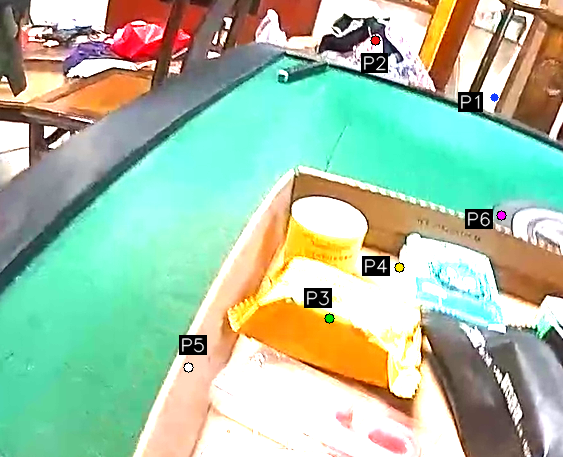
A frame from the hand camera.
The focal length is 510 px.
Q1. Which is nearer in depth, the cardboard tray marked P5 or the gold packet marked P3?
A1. Checking the cardboard tray marked P5 against the gold packet marked P3, the one with less depth is the cardboard tray.

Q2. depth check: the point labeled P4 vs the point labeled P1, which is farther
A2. Ranking the point labeled P4 and the point labeled P1 by depth, the farther comes out as the point labeled P1.

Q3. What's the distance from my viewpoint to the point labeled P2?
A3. The point labeled P2 appears at a camera distance of 186.0 centimeters.

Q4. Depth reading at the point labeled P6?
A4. The camera is separated from the point labeled P6 by 42.1 centimeters.

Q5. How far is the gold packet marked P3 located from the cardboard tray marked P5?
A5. Taking depth into account, the gold packet marked P3 and the cardboard tray marked P5 are 6.2 centimeters apart.

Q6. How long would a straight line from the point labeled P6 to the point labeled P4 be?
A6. The 3D distance between the point labeled P6 and the point labeled P4 comes to 18.6 centimeters.

